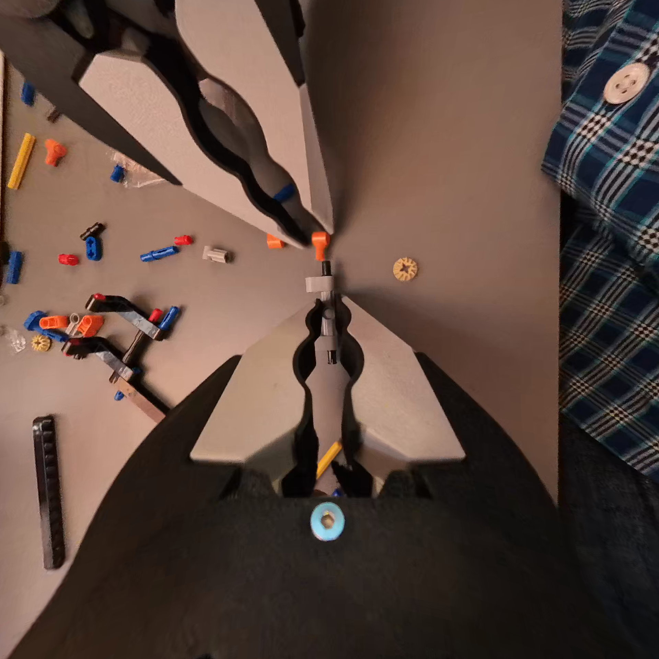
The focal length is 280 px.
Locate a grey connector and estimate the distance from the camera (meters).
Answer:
(320,284), 0.146 meters

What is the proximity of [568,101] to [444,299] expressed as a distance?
0.294 ft

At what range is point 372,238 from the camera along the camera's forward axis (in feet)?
0.510

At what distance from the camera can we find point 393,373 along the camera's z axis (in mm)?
87

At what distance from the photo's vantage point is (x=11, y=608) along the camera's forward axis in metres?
0.199

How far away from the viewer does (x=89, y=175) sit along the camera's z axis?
0.615 ft

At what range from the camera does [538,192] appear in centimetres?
14.1

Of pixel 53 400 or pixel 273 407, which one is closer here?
pixel 273 407

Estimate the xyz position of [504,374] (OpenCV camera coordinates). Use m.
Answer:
(0.091, 0.023, 0.144)

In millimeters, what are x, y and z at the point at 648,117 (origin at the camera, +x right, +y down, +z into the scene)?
(104, -69, 90)

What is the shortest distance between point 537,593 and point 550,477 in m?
0.133

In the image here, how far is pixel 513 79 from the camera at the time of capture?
14.2 centimetres

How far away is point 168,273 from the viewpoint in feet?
0.582

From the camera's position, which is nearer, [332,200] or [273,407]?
[273,407]

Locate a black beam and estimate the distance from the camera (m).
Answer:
[48, 492], 0.186 m

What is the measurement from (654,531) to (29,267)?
0.402 meters

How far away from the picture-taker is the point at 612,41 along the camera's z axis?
0.092 metres

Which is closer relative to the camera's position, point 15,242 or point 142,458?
point 142,458

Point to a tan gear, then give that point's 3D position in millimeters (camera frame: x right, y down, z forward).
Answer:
(405, 269), at (42, -33, 152)

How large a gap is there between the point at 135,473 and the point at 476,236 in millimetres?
168
